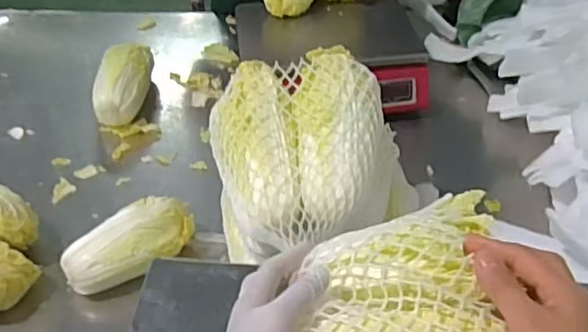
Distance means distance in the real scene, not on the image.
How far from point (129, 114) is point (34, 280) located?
319 mm

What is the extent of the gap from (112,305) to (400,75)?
556 mm

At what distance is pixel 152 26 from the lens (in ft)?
4.054

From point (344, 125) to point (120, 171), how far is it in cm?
43.4

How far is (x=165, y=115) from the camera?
1.002 meters

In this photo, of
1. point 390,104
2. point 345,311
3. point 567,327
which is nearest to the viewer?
point 567,327

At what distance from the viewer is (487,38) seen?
3.558ft

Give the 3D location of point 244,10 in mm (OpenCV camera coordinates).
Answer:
(-85, -267, 1031)

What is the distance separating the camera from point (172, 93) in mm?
1046

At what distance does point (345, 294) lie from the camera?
441 millimetres

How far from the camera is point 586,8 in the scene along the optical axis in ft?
3.209

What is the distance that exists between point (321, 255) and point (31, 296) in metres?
0.454

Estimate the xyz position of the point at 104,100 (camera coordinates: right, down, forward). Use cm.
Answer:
(-29.6, -10.1, 93.6)

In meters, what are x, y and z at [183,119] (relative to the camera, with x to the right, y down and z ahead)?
(-0.183, -0.077, 0.998)

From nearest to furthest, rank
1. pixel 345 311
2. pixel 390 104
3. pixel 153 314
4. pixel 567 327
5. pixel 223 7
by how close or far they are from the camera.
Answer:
pixel 567 327 < pixel 345 311 < pixel 153 314 < pixel 390 104 < pixel 223 7

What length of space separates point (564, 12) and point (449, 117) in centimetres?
24.8

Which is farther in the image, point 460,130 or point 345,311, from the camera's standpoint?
point 460,130

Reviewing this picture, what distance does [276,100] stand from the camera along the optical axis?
63.4 centimetres

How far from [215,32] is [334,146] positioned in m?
0.699

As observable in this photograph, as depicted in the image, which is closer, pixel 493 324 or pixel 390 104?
pixel 493 324

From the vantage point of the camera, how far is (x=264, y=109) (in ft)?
2.071

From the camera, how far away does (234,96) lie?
64.8cm

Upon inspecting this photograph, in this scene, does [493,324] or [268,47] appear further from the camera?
[268,47]
